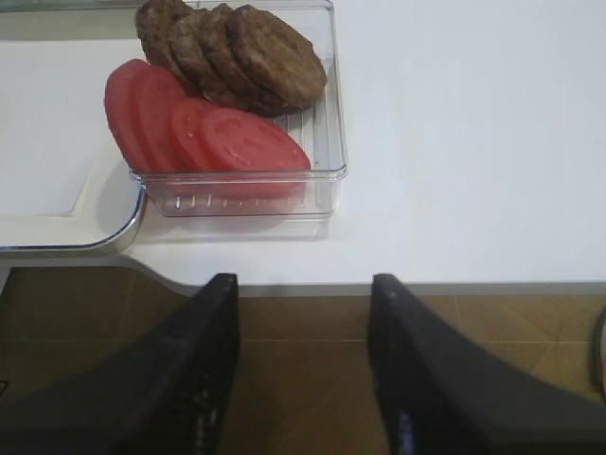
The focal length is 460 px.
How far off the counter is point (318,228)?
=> 0 millimeters
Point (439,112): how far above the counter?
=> 0 millimeters
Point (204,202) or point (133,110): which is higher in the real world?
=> Point (133,110)
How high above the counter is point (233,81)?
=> 46 millimeters
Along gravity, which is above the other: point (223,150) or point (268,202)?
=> Point (223,150)
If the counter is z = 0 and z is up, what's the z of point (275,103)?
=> 27 millimeters
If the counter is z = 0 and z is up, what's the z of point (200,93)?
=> 38 millimeters
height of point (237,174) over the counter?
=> 50 millimeters
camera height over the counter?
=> 265 millimeters
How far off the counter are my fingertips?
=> 150 millimeters
